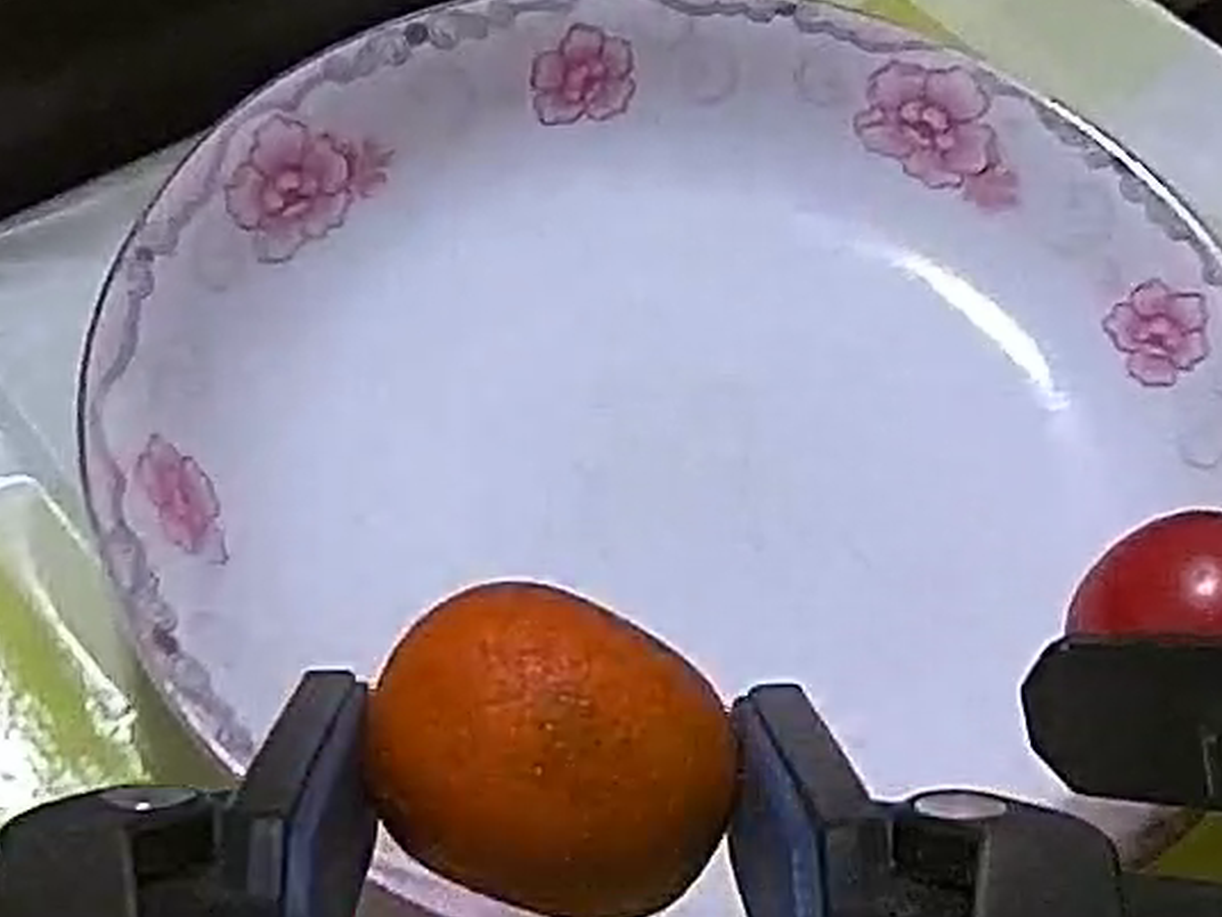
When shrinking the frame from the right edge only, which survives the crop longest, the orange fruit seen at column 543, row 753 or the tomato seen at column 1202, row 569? the orange fruit
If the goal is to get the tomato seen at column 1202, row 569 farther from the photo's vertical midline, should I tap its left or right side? left
